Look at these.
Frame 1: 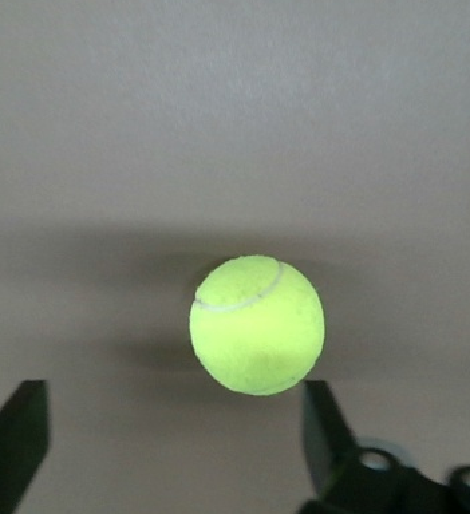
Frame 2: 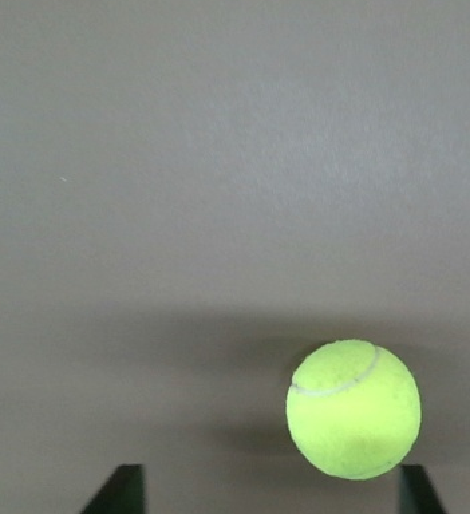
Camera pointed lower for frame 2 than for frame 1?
No
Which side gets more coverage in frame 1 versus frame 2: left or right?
Right
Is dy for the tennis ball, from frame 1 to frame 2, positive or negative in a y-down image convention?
Positive
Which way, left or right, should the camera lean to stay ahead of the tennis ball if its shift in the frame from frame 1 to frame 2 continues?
Right
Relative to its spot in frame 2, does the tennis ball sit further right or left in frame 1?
Left
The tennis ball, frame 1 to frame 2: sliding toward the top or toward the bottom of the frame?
Toward the bottom
